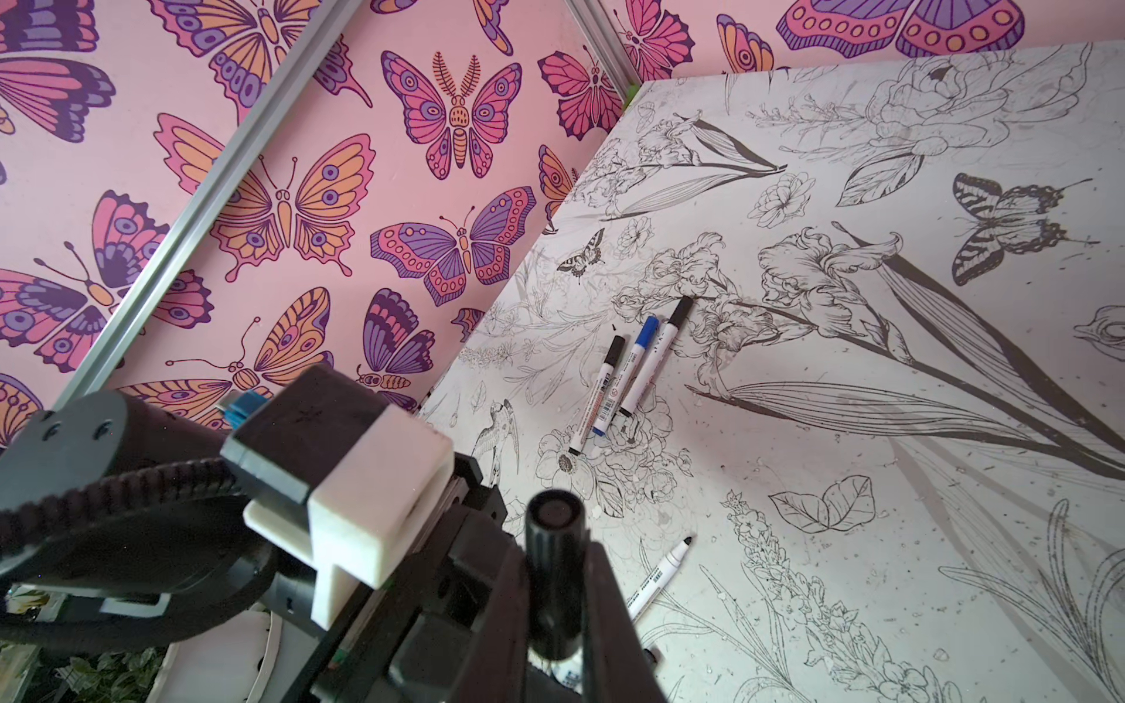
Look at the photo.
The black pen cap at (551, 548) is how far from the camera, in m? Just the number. 0.08
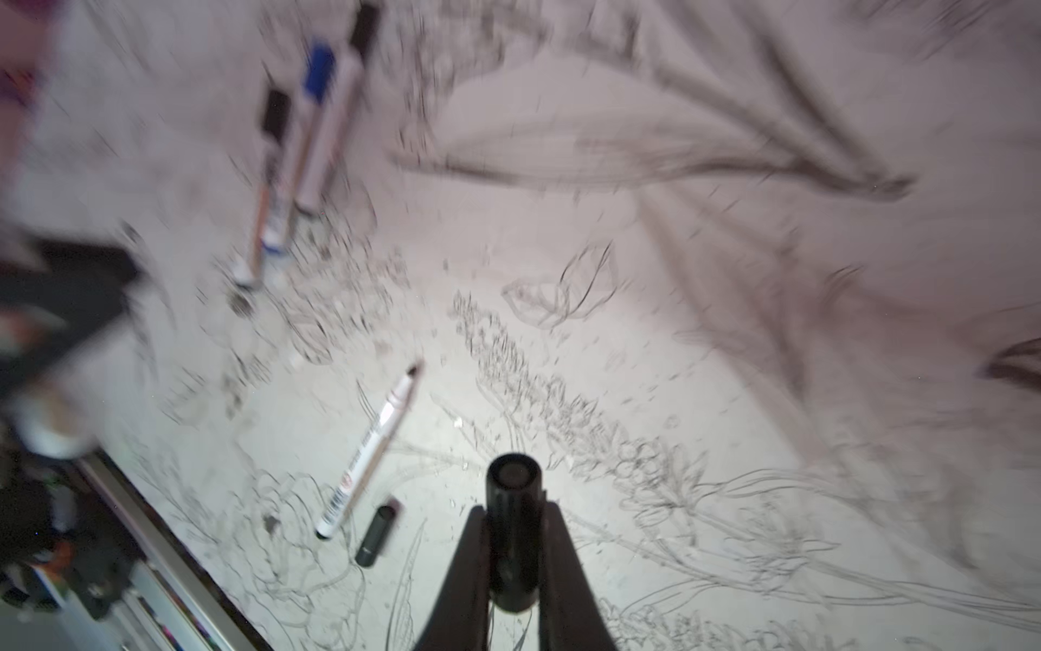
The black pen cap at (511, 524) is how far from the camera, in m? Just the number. 0.08
